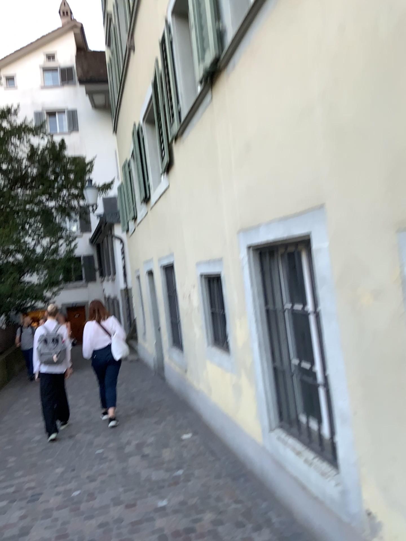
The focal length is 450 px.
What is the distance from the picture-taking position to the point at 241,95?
3.08 m

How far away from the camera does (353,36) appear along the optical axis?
70.7 inches

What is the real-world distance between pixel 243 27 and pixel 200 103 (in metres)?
1.18

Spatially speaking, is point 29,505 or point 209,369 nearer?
point 29,505

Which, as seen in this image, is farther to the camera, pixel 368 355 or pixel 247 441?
pixel 247 441

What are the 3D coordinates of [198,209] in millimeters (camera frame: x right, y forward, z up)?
(-33, 4539, 560)

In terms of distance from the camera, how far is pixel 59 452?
491 centimetres

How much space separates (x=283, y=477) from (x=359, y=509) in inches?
38.6

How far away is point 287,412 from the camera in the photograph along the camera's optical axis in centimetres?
313

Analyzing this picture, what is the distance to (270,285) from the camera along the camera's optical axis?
10.9 ft

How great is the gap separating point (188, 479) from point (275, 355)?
1358 mm

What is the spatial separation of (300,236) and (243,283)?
2.71 feet

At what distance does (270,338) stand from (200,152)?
1926 millimetres

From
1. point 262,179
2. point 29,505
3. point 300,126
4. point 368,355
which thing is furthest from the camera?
point 29,505

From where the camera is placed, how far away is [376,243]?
1.80 m

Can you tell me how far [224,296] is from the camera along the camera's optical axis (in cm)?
399

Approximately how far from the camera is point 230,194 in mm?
3500

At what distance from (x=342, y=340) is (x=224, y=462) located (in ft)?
7.68

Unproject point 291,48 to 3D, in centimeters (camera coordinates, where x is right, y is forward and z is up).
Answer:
(46, 231, 111)

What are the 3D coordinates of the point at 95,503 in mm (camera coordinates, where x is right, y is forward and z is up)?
(-839, 3523, -1872)

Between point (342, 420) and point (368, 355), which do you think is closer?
point (368, 355)

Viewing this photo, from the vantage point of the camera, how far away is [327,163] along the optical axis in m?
2.09

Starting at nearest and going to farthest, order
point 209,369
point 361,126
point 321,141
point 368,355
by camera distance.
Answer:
point 361,126, point 368,355, point 321,141, point 209,369
